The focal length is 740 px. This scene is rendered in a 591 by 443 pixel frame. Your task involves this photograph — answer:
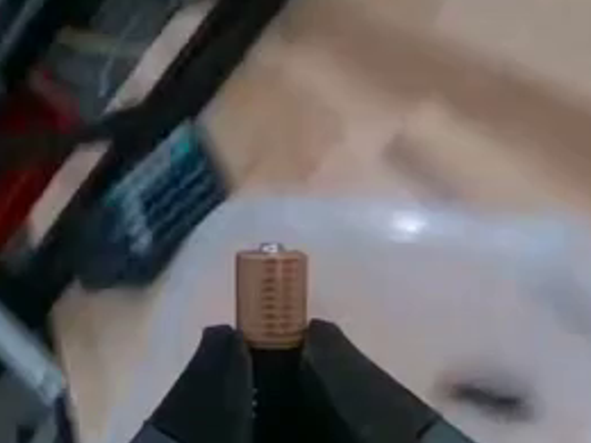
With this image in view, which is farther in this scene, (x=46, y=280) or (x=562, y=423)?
(x=46, y=280)

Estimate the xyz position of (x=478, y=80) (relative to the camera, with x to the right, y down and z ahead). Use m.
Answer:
(0.101, -0.079, 0.436)

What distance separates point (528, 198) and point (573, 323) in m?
0.07

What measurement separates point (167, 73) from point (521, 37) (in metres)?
0.35

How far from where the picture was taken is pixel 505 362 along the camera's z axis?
1.132ft

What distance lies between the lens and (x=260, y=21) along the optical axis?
628mm

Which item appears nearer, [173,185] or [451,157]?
[451,157]

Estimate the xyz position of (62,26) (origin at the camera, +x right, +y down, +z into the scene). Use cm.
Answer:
(-32.1, -26.9, 99.0)

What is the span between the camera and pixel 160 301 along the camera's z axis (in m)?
0.56

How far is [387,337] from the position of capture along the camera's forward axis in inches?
15.60

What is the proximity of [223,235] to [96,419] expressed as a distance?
0.17 m

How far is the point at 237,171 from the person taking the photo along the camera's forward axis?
56.4 centimetres

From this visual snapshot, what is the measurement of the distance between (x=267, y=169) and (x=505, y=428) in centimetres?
26.9

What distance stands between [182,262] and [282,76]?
0.16 meters

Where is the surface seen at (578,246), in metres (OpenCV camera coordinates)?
(0.124, 0.011, 0.347)

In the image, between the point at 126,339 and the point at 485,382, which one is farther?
the point at 126,339

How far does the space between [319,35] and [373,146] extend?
0.14 m

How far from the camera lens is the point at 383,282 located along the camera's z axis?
0.42m

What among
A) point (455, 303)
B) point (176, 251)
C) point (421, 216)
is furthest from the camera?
point (176, 251)

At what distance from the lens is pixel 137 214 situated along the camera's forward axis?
591 mm

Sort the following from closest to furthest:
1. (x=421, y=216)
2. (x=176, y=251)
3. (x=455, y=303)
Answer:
(x=455, y=303) → (x=421, y=216) → (x=176, y=251)

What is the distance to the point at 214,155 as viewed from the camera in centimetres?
59.7

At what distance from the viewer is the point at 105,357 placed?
0.58 m
